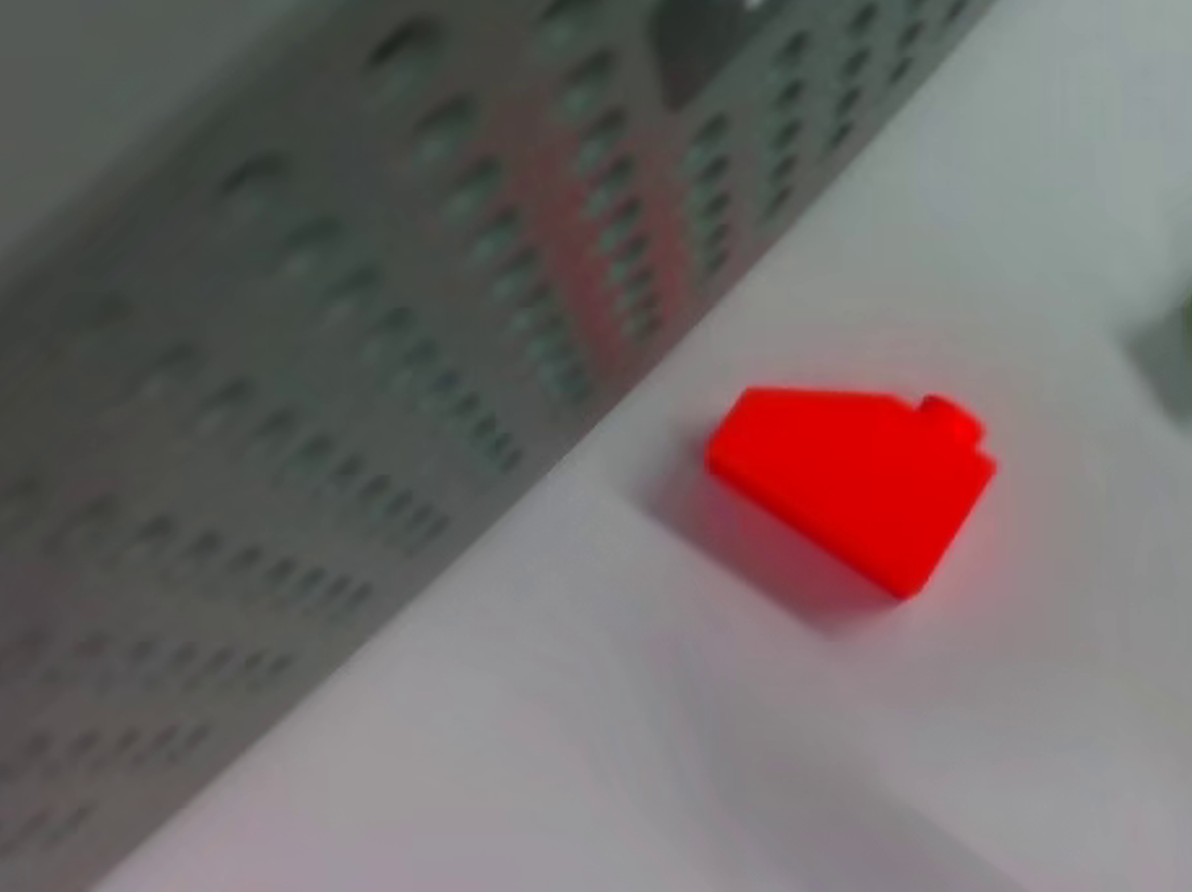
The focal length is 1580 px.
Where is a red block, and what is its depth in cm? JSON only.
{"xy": [877, 475], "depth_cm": 19.5}
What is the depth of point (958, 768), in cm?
20.0
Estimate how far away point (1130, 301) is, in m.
0.216
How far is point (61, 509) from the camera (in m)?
0.093
